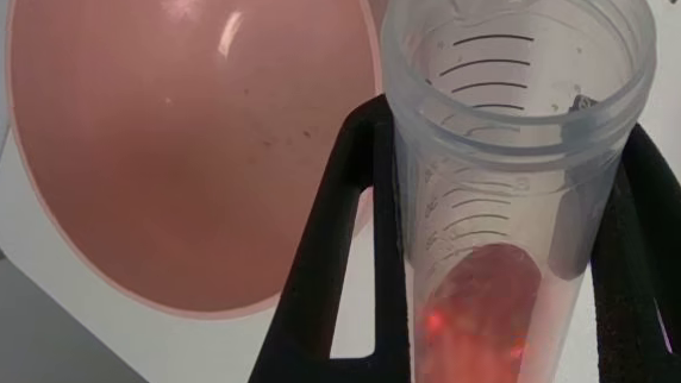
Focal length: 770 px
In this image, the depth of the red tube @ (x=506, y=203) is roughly ninety-nine millimetres.
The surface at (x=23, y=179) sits four hundred two millimetres from the camera.
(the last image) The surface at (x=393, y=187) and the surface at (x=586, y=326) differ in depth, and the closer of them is the surface at (x=393, y=187).
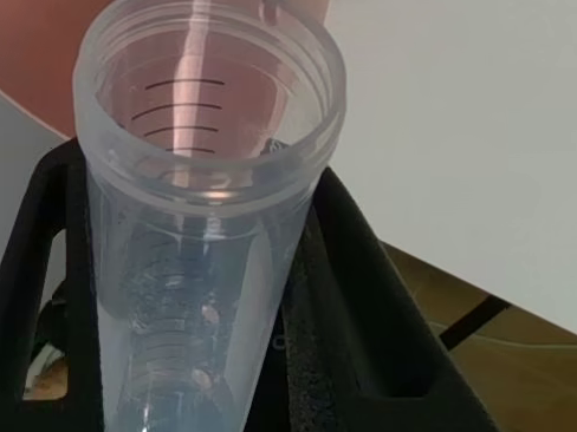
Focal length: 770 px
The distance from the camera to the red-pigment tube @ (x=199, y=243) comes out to one hundred one millimetres.
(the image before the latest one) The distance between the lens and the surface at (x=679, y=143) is two hundred forty-five millimetres.
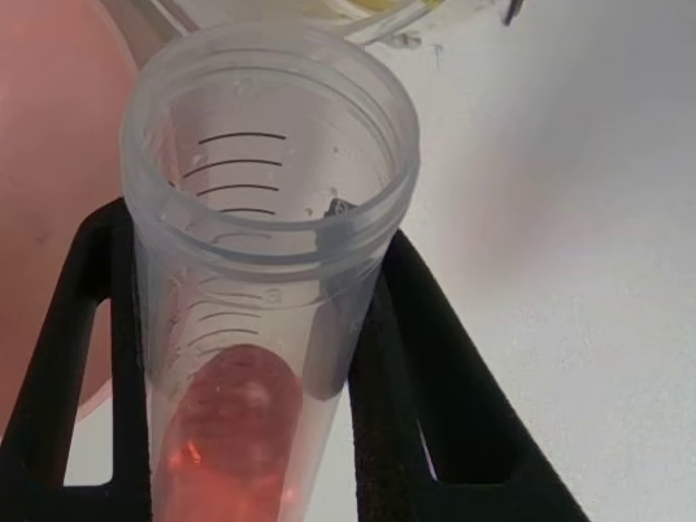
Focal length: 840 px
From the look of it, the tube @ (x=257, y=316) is one hundred millimetres from the camera.
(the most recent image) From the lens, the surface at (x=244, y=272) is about ninety-five millimetres away.
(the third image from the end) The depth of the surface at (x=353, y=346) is three hundred twenty-five millimetres.
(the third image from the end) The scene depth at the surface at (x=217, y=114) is three hundred twenty millimetres.
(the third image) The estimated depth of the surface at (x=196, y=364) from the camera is one hundred eight millimetres.
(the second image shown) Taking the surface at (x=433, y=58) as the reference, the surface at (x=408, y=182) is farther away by sixty-four millimetres.
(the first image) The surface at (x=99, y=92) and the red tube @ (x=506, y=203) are two hundred thirty-seven millimetres apart.
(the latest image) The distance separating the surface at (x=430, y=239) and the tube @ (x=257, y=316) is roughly one hundred sixty-four millimetres.
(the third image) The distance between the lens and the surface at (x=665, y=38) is two hundred thirty-one millimetres.
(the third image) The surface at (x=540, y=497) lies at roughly eighty-one millimetres from the camera.
